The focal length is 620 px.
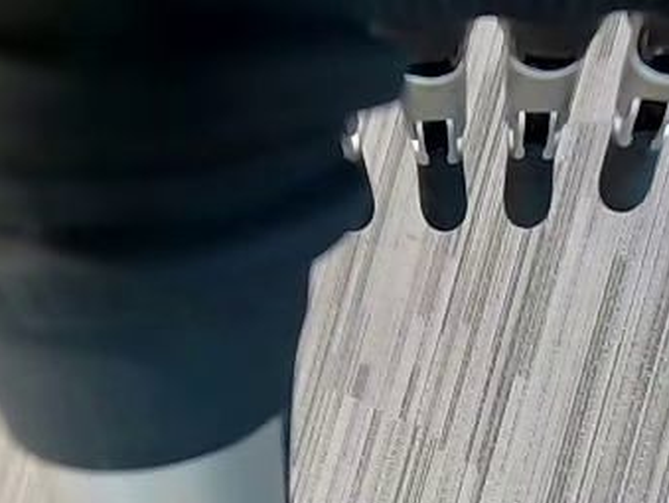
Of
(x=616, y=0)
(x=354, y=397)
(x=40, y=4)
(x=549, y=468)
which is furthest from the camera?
(x=354, y=397)

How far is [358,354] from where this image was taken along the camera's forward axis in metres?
0.901

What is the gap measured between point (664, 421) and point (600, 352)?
0.101m

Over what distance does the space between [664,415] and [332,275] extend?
0.538 meters

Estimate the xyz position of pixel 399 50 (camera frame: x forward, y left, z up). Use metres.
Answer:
(0.066, -0.007, 0.020)

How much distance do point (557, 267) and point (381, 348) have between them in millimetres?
278

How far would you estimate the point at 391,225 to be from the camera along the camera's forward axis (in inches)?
36.63

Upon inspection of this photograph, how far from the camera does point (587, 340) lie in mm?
670

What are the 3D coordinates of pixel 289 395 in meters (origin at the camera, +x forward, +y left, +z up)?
(0.071, 0.005, -0.017)

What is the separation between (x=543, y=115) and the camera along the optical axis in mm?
152

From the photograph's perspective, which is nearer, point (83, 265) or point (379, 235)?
point (83, 265)

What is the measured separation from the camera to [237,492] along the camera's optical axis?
0.060m

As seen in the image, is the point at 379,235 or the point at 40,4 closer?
the point at 40,4

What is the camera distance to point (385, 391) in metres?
0.847

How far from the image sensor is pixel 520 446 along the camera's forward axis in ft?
2.250

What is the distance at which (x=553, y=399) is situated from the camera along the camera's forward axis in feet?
2.216

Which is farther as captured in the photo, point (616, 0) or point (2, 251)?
point (616, 0)

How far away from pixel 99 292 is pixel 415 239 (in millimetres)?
852

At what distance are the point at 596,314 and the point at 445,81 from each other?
1.961 ft

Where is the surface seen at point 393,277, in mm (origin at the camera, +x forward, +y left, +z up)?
(901, -87, -37)

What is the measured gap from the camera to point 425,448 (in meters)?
0.774

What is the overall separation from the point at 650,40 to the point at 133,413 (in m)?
0.110

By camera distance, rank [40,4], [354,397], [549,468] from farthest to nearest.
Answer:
1. [354,397]
2. [549,468]
3. [40,4]
